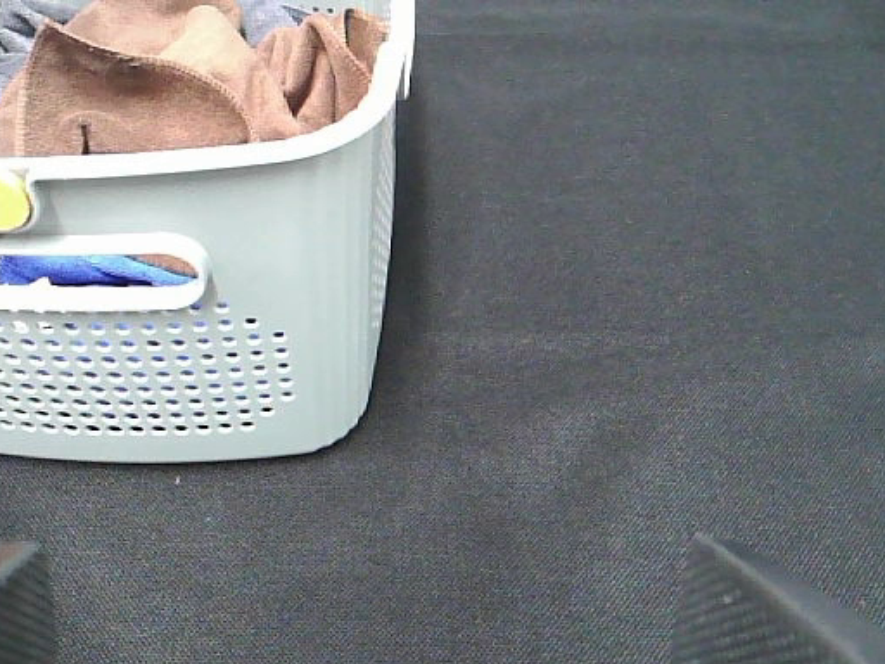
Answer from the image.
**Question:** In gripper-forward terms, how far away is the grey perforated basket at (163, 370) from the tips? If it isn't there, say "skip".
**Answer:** roughly 23.8 cm

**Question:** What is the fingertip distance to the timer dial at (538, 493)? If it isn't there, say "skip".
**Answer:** skip

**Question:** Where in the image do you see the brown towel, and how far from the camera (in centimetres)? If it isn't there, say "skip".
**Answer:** (163, 78), 44.3 cm

